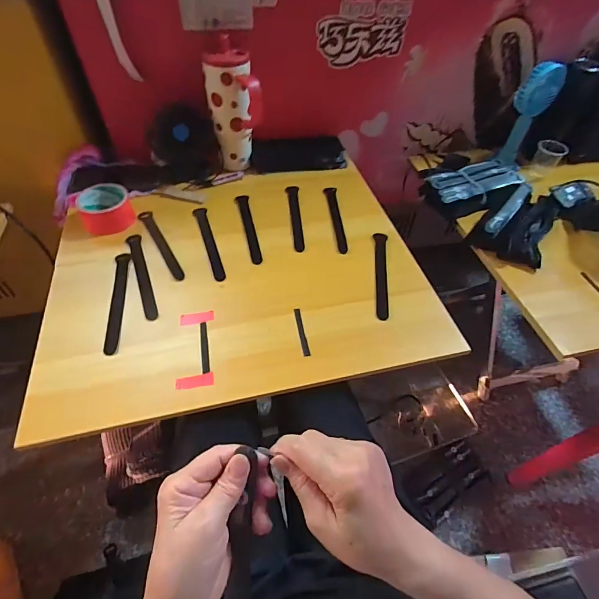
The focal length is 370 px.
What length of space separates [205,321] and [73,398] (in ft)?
0.62

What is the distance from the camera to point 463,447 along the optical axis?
915 millimetres

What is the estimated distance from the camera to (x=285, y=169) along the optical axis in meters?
0.82

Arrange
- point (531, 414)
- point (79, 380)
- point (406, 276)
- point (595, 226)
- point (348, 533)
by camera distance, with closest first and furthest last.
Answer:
point (348, 533) < point (79, 380) < point (406, 276) < point (595, 226) < point (531, 414)

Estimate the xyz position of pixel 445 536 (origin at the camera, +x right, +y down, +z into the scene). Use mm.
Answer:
(338, 550, 854)

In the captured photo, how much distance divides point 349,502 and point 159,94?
2.542ft

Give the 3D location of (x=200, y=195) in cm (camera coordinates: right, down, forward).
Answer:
(-20.1, -21.2, 75.1)

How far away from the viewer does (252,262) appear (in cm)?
62.8

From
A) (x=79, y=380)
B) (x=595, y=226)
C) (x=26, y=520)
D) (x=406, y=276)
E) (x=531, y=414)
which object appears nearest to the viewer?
(x=79, y=380)

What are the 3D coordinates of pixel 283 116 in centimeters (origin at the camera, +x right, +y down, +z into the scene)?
(-4.5, -50.5, 101.9)

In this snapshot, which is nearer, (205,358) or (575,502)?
(205,358)

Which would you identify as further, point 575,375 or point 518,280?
point 575,375

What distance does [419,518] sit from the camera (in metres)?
0.86

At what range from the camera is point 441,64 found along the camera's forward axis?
79.8 centimetres

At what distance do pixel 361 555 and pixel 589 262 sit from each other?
768 millimetres

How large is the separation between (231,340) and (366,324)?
0.660 feet

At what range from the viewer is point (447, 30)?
0.76m

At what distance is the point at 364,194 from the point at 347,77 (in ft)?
1.24

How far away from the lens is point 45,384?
471mm

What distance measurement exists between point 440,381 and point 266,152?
0.77 metres

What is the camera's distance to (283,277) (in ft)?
2.00

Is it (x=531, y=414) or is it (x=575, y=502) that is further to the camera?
(x=531, y=414)

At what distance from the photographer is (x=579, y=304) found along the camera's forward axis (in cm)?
77.2
